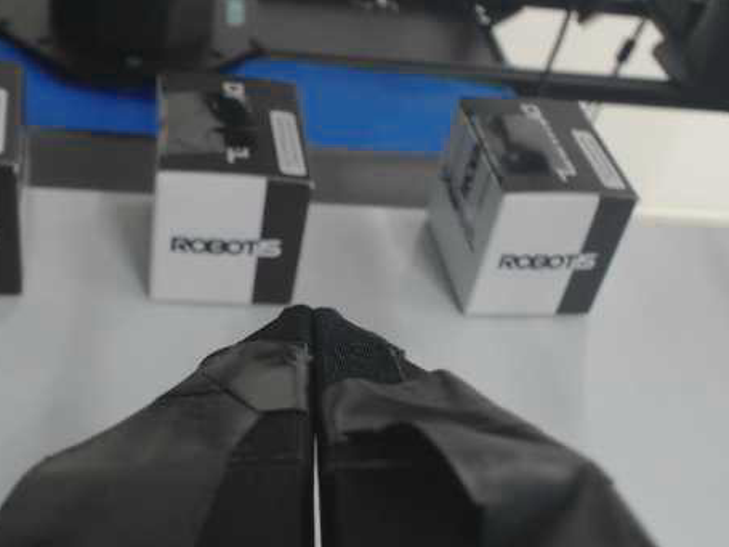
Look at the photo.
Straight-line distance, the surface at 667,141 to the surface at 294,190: 169.0 cm.
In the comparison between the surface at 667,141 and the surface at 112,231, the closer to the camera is the surface at 112,231.
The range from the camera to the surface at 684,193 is 198.7 cm.
